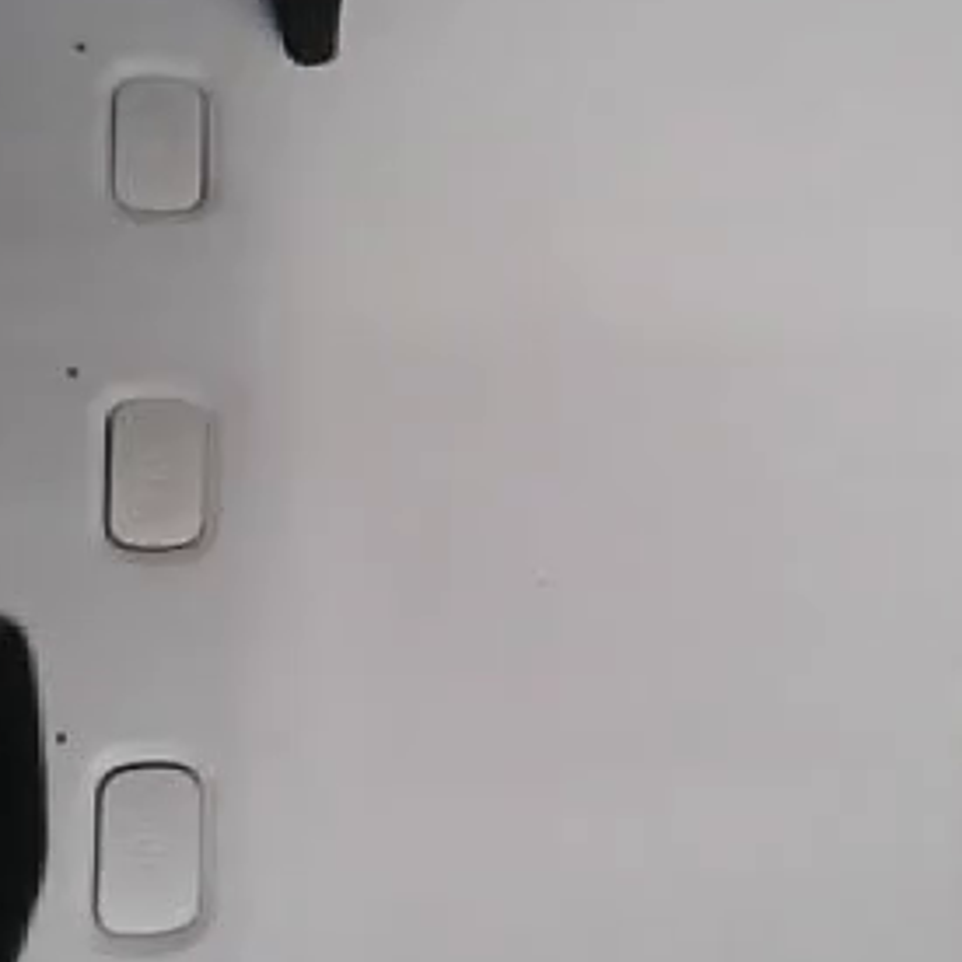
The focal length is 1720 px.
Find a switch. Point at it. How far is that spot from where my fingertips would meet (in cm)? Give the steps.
Where the fingertips would meet: pixel (522, 838), depth ≈ 12.0 cm
Switch: pixel (148, 806), depth ≈ 19.6 cm
Ahead = object depth - fingertip depth = 19.6 - 12.0 = 7.6 cm
Right of the fingertips ≈ -4.1 cm
Down from the fingertips ≈ 1.8 cm
Straight-line distance = √(ahead² + right² + down²) = √(7.6² + (-4.1)² + 1.8²) = 8.8 cm
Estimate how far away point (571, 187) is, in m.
0.254
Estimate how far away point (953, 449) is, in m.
0.254
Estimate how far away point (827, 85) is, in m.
0.267
